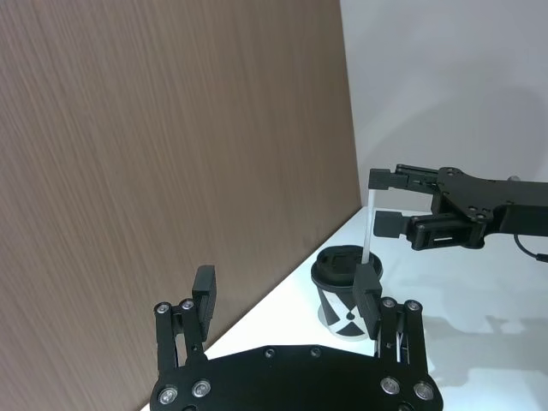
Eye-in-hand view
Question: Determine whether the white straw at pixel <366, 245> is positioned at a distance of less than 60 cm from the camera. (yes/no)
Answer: yes

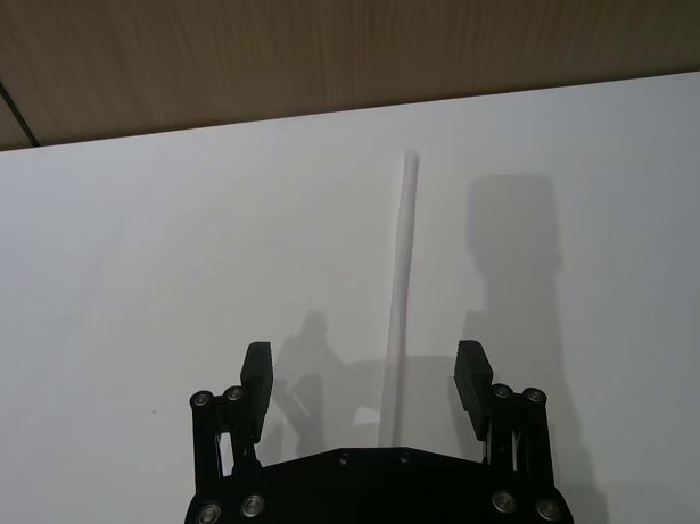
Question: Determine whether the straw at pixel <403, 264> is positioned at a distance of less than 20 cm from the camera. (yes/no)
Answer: no

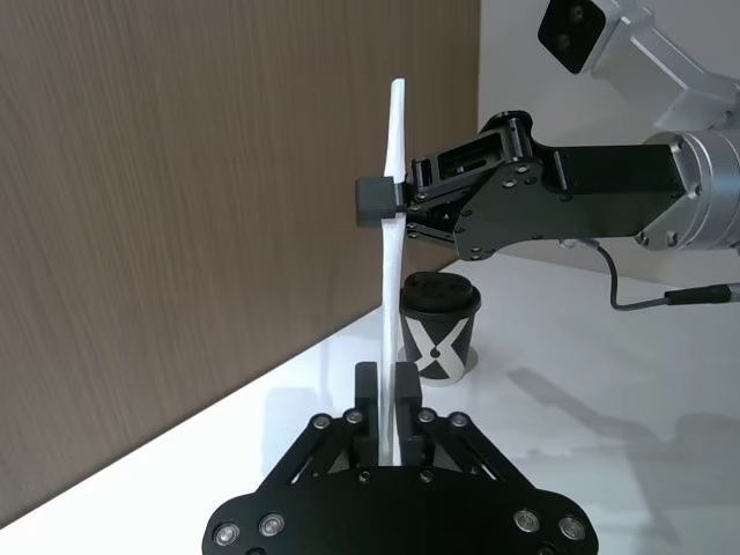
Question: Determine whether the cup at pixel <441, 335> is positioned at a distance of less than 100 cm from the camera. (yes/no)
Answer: yes

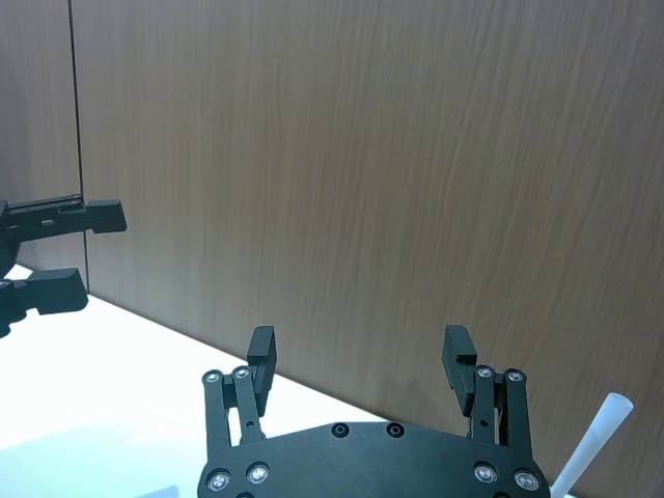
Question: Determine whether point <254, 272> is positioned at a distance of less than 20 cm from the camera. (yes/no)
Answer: no

